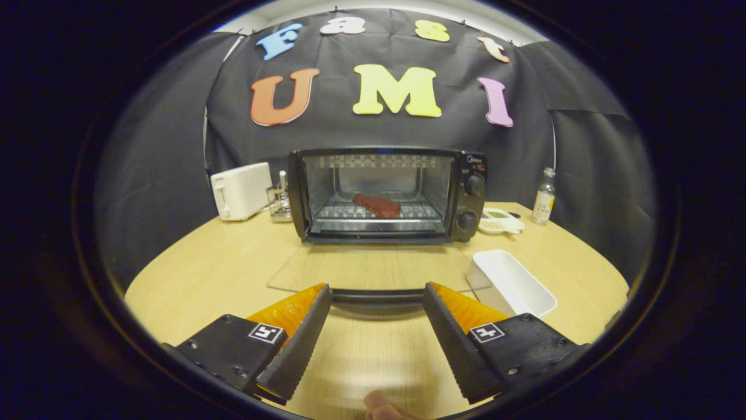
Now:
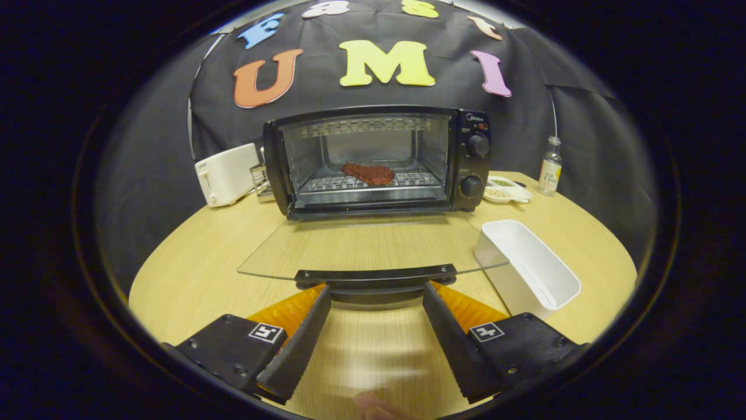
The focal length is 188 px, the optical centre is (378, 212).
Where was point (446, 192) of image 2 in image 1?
[445, 225]
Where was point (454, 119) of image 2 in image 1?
[456, 161]
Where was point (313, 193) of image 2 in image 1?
[327, 220]
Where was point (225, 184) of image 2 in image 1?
[240, 200]
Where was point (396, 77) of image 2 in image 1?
[406, 107]
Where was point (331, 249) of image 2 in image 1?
[343, 271]
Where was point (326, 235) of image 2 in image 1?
[338, 258]
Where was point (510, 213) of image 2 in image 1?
[502, 243]
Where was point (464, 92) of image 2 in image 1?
[468, 124]
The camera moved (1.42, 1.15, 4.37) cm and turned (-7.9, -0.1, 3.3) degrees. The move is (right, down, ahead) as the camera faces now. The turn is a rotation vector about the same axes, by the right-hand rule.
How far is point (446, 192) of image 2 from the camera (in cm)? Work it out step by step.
Match in image 1: (445, 225)
Lens distortion: small
Corrected for the turn = (445, 225) rotated by (7.9, 0.1, -3.3) degrees = (445, 195)
Disparity in y = 195 - 192 = 3 px, too small to triangulate
Estimated depth: about 29.4 cm
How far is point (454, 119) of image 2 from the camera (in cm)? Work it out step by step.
Match in image 1: (456, 161)
Lens distortion: too large to triangulate
Estimated depth: about 22.5 cm
